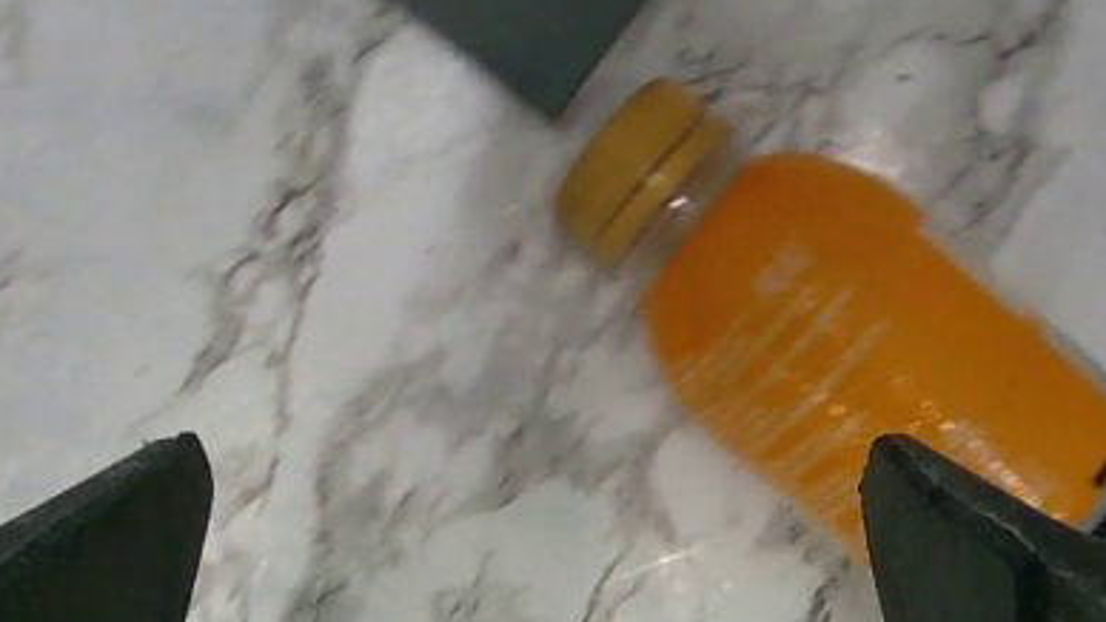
[request] Should the orange bottle go down or up in the frame in order to reach the marble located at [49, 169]?
A. down
B. up
[reply] B. up
[request] Against the orange bottle, is the marble positioned right or left in this shot?
A. right
B. left
[reply] B. left
[request] The gripper's maximum opening is 0.03 m. Is the cap located at [659, 135] narrow enough to go between the fingers?
A. No
B. Yes
[reply] B. Yes
[request] To put the cap located at [659, 135] where the marble is, should it go right or left in the photo?
A. right
B. left
[reply] B. left
[request] With the cap located at [659, 135] as the fixed target, is the orange bottle moved down or up in the image?
A. up
B. down
[reply] A. up
